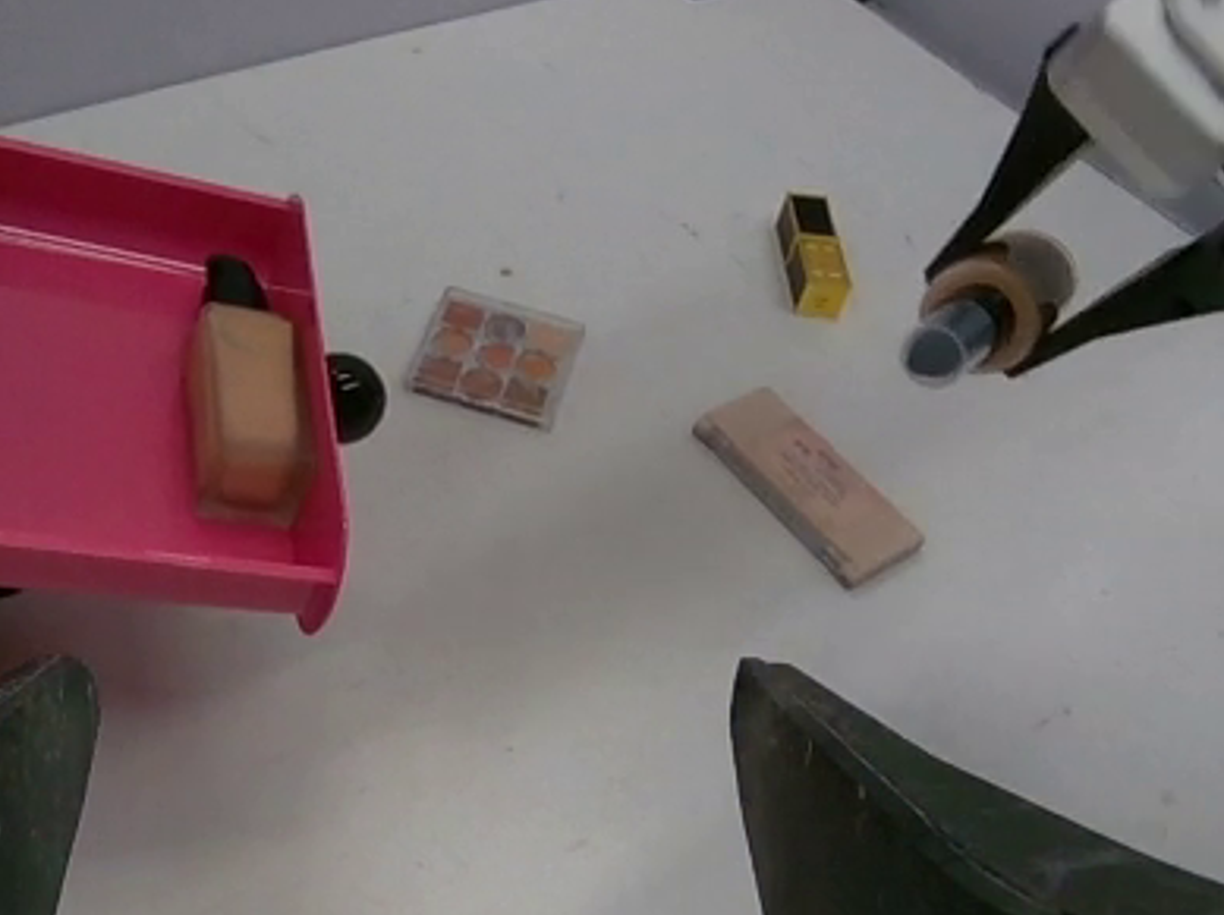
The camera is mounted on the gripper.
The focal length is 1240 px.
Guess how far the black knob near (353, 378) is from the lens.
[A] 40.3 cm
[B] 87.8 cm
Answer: A
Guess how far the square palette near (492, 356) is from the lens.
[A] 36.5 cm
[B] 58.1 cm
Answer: B
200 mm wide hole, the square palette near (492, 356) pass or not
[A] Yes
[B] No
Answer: A
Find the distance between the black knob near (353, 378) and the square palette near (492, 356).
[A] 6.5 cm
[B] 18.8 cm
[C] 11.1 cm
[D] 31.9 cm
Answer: B
